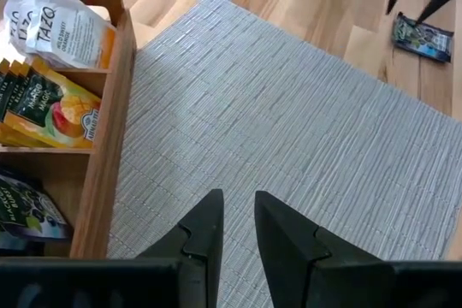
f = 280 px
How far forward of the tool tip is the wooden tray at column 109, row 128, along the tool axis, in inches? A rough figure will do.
5 in
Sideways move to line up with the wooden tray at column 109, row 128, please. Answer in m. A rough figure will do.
Left: 0.10 m
